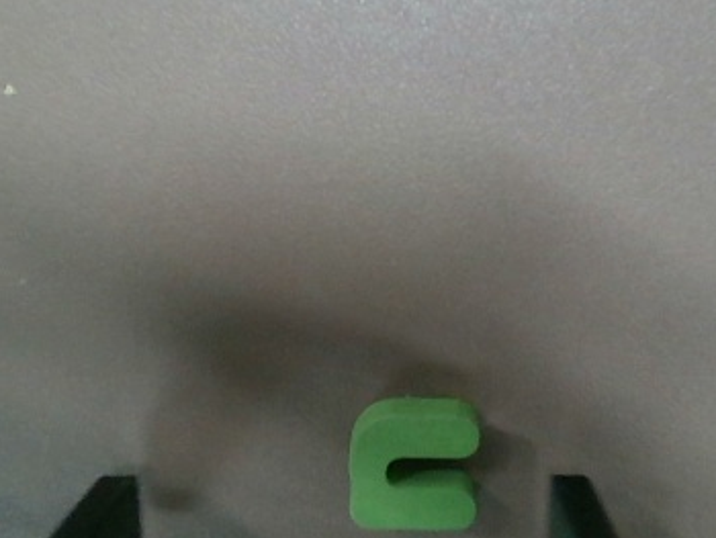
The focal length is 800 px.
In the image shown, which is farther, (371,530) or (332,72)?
(371,530)

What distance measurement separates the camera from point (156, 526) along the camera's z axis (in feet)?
0.534

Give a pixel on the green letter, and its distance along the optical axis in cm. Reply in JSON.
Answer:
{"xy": [414, 463], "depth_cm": 15.7}

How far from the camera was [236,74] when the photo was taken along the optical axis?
5.53 inches

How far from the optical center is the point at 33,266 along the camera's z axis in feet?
0.493

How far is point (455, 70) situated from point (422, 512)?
8.2 cm

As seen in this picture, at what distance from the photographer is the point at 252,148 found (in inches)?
5.66

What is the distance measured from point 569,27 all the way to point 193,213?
0.076 metres

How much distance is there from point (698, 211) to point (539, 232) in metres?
0.030

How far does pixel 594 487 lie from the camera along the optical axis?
0.159 metres

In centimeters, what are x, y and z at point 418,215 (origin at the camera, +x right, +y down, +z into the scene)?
(1.1, -1.0, 14.6)

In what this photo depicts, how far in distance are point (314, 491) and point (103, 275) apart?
0.058m

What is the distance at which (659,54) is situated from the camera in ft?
0.451

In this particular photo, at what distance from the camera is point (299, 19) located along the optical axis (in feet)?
0.452

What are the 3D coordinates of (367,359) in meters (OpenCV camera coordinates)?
(0.002, 0.017, 0.153)

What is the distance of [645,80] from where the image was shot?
0.456 feet

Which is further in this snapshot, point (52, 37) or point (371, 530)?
point (371, 530)
